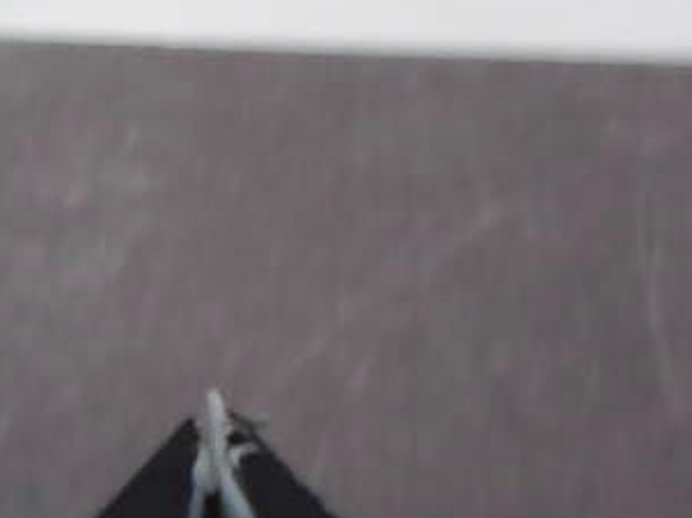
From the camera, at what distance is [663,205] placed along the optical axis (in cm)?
54.2

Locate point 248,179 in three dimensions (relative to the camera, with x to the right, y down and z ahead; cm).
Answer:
(-5.1, -4.2, 54.0)

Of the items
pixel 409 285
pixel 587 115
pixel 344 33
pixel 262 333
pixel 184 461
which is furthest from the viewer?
pixel 344 33

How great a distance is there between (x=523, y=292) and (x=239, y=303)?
123 mm

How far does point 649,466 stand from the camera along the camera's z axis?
0.36 meters

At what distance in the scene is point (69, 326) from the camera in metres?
0.41

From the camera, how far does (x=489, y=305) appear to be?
44.4cm

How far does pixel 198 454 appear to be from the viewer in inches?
4.53

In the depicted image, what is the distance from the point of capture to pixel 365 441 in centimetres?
36.0

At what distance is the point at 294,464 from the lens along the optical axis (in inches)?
13.63

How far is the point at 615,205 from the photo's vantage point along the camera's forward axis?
53.8 centimetres

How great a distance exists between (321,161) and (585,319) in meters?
0.19

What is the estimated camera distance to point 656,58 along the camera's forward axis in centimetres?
76.0

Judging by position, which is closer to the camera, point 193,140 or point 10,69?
point 193,140

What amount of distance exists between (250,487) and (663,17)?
0.70 meters

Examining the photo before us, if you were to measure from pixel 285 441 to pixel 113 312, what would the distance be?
0.10 metres

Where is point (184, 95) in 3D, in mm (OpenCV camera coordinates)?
(-102, -105, 649)

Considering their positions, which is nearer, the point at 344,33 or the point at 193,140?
the point at 193,140

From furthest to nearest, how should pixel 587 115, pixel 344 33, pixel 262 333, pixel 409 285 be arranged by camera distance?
pixel 344 33
pixel 587 115
pixel 409 285
pixel 262 333

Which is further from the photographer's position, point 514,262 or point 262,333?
point 514,262

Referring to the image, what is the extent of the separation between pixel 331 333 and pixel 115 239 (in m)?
0.12

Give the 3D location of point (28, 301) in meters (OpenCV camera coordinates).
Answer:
(-0.133, 0.018, 0.421)

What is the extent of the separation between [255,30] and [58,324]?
380 mm
